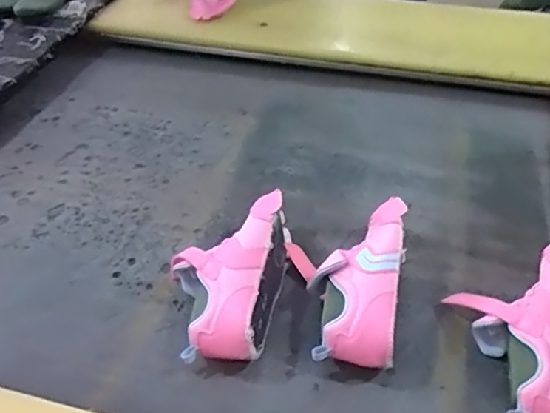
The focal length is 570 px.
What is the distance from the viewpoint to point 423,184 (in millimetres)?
849

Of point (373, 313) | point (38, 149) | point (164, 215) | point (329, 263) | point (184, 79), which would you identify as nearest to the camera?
point (373, 313)

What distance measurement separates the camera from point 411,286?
27.82 inches

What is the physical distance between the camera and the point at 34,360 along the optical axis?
641mm

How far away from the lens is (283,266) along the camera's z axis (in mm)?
722

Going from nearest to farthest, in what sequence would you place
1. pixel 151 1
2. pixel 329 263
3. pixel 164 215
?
1. pixel 329 263
2. pixel 164 215
3. pixel 151 1

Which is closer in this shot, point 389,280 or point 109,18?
point 389,280

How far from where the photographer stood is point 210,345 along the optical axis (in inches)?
23.90

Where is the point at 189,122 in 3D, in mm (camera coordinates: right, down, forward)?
(-145, -143, 972)

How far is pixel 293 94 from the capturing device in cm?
104.7

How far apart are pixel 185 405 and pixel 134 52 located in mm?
761

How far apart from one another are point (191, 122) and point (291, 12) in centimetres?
35.5

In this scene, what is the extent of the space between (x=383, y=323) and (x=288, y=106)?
520 mm

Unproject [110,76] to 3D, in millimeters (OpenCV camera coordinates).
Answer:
(-309, -244, 1074)

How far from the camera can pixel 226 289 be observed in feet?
2.048

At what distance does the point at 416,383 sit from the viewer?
60.9cm

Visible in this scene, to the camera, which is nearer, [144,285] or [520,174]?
[144,285]

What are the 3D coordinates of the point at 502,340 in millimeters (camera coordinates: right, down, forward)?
(252, 149, 635)

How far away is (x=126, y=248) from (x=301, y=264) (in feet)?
0.770

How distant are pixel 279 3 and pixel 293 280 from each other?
2.231ft

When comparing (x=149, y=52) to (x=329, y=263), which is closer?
(x=329, y=263)

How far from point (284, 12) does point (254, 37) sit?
9.2 centimetres

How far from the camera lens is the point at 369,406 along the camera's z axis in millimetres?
598
